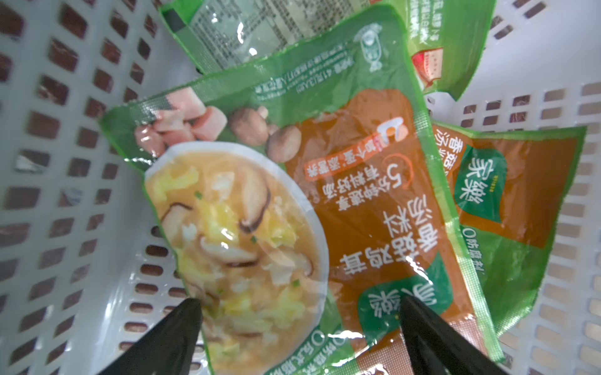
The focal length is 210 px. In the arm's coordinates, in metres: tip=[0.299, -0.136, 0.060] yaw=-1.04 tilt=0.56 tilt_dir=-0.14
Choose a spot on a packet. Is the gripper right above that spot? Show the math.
Packet: at (305, 207)
Spot straight below the gripper: (300, 305)
Gap right in the image ≈ -0.001 m
Gap up in the image ≈ 0.042 m
Image right, in the arm's axes = (cos(yaw), sin(yaw)) = (cos(-1.04), sin(-1.04)) = (0.506, -0.862)
Image up, in the arm's axes = (-sin(yaw), cos(yaw)) = (0.862, 0.506)
Move = gap right × image right + gap up × image up = -0.001 × (0.506, -0.862) + 0.042 × (0.862, 0.506) = (0.036, 0.022) m
Goal = tip + move = (0.299, -0.136) + (0.036, 0.022) = (0.335, -0.114) m
Length of the move = √(0.036² + 0.022²) = 0.042 m
Lined up (within 0.02 m)? 0.042 ≥ 0.02, so no
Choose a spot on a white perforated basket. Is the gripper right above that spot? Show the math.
White perforated basket: at (90, 285)
Spot straight below the gripper: (300, 305)
Gap right in the image ≈ -0.089 m
Gap up in the image ≈ 0.008 m
Image right, in the arm's axes = (cos(yaw), sin(yaw)) = (cos(-1.04), sin(-1.04)) = (0.506, -0.862)
Image up, in the arm's axes = (-sin(yaw), cos(yaw)) = (0.862, 0.506)
Move = gap right × image right + gap up × image up = -0.089 × (0.506, -0.862) + 0.008 × (0.862, 0.506) = (-0.038, 0.081) m
Goal = tip + move = (0.299, -0.136) + (-0.038, 0.081) = (0.261, -0.055) m
Length of the move = √((-0.038)² + 0.081²) = 0.089 m
Lined up (within 0.02 m)? 0.089 ≥ 0.02, so no
